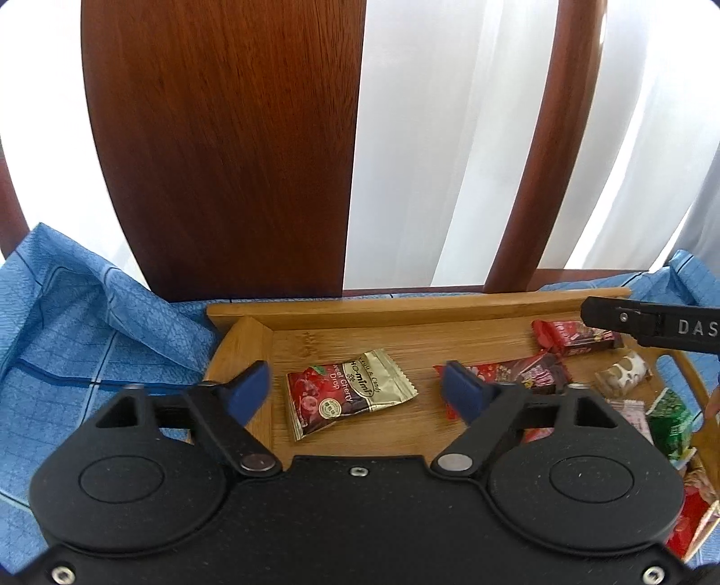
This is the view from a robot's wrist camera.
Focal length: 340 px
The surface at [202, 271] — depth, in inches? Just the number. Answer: 7.3
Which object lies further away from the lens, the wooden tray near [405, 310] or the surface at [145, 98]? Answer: wooden tray near [405, 310]
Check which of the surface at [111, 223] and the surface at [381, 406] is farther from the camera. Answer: surface at [111, 223]
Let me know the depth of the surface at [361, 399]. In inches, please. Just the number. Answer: 6.8
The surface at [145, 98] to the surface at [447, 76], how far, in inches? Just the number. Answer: 6.9
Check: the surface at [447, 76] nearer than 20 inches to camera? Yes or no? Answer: Yes
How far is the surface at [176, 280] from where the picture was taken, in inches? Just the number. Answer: 7.3
